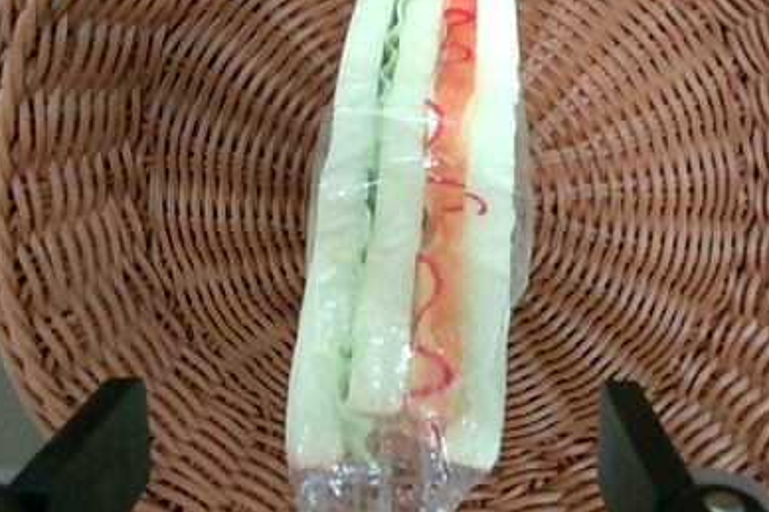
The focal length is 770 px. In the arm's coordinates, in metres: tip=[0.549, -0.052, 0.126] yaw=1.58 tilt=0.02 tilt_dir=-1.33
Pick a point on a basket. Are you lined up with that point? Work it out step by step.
Basket: at (728, 97)
Spot straight below the gripper: (379, 392)
Gap right in the picture: about 0.110 m
Gap up in the picture: about 0.051 m
Picture right, in the arm's axes = (cos(yaw), sin(yaw)) = (cos(1.58), sin(1.58)) = (-0.009, 1.000)
Picture up, in the arm's axes = (-sin(yaw), cos(yaw)) = (-1.000, -0.009)
Move = gap right * picture right + gap up * picture up = 0.110 * (-0.009, 1.000) + 0.051 * (-1.000, -0.009) = (-0.052, 0.110) m
Target = tip + move = (0.549, -0.052) + (-0.052, 0.110) = (0.497, 0.058) m
Length of the move = sqrt((-0.052)^2 + 0.110^2) = 0.122 m
Lined up (within 0.02 m)? 0.122 >= 0.02, so no
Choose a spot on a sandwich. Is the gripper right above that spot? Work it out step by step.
Sandwich: at (412, 236)
Spot straight below the gripper: (379, 392)
Gap right in the picture: about 0.006 m
Gap up in the picture: about 0.027 m
Picture right, in the arm's axes = (cos(yaw), sin(yaw)) = (cos(1.58), sin(1.58)) = (-0.009, 1.000)
Picture up, in the arm's axes = (-sin(yaw), cos(yaw)) = (-1.000, -0.009)
Move = gap right * picture right + gap up * picture up = 0.006 * (-0.009, 1.000) + 0.027 * (-1.000, -0.009) = (-0.027, 0.006) m
Target = tip + move = (0.549, -0.052) + (-0.027, 0.006) = (0.522, -0.046) m
Length of the move = sqrt((-0.027)^2 + 0.006^2) = 0.028 m
Lined up (within 0.02 m)? 0.028 >= 0.02, so no
